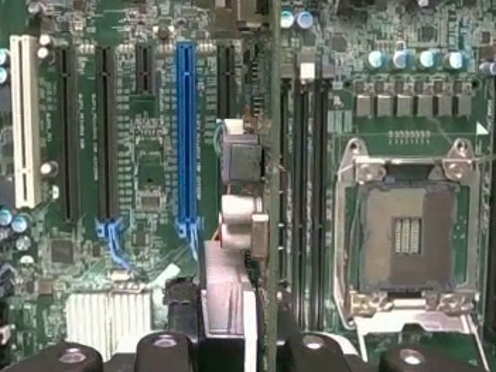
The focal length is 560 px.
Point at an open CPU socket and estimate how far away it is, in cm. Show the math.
Pixel: (410, 231)
Opposite edges: (407, 157), (407, 321)
Apparent span = 321 - 157 = 164 px
True span ≈ 8.5 cm
Distance = focal length · true span / apparent span = 560 · 8.5 / 164 = 29.0 cm
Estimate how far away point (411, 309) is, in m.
0.289
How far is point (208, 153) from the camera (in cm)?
28.7
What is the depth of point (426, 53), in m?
0.276
